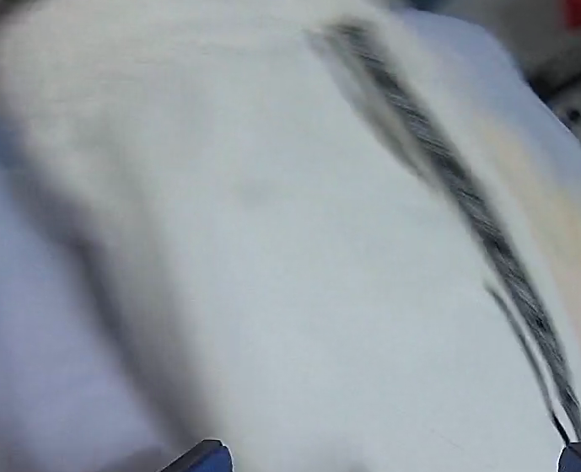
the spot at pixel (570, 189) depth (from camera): 61 centimetres
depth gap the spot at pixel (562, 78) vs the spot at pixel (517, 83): 28 centimetres
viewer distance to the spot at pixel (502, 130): 57 centimetres
